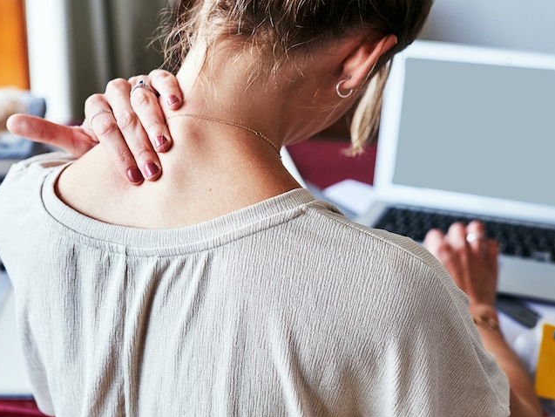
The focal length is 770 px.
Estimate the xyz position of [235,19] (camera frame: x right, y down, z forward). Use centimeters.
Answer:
(-3, -15, 62)

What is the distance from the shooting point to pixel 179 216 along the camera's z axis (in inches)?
23.7

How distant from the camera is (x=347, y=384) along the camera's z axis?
1.94 feet

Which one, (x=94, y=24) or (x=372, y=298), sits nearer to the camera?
(x=372, y=298)

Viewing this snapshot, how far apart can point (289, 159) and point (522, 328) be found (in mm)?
579

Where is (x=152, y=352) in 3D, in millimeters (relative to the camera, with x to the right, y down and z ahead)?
(-102, 118, 627)

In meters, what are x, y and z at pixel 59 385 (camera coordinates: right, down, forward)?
(-0.21, 0.17, 0.73)

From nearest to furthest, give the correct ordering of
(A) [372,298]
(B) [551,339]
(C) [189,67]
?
(A) [372,298], (C) [189,67], (B) [551,339]

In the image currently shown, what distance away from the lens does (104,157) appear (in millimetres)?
682

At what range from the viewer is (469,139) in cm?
131

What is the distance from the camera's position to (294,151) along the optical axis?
1.60m

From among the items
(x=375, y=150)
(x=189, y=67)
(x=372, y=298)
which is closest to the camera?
(x=372, y=298)

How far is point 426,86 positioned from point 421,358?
821 mm

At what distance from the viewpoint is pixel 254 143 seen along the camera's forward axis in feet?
2.09

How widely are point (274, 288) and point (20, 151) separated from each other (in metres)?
0.95

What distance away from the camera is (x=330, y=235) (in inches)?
22.3

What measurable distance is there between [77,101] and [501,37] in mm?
1245

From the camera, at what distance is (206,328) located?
23.0 inches

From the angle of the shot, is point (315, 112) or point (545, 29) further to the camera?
point (545, 29)

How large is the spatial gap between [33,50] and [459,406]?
178 cm

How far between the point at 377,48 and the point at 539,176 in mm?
723

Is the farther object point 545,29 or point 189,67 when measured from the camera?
point 545,29

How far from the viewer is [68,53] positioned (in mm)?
2068
